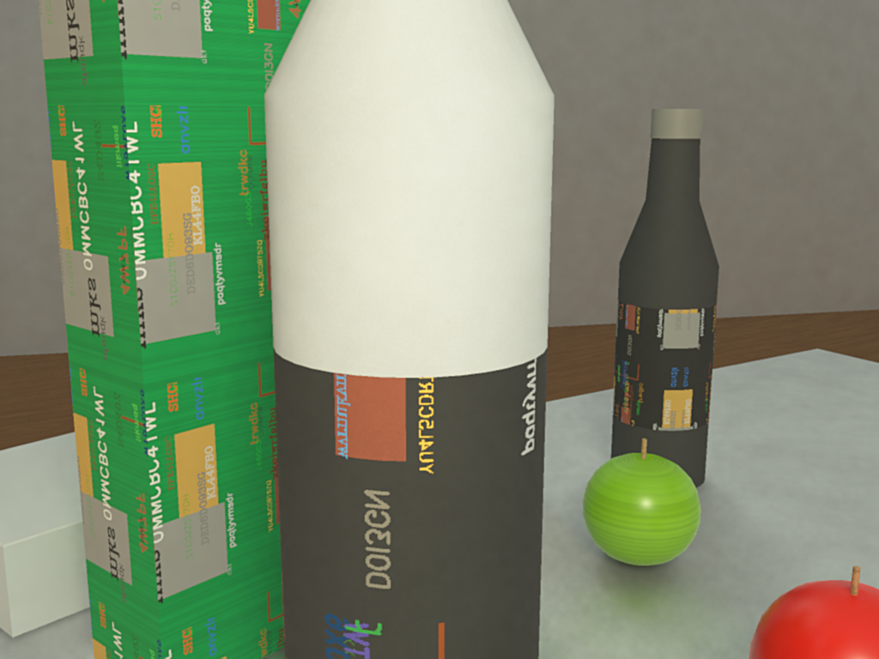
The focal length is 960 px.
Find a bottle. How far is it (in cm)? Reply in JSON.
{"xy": [667, 307], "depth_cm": 56.6}
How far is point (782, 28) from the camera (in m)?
4.080
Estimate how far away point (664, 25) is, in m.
3.949
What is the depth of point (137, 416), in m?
0.350
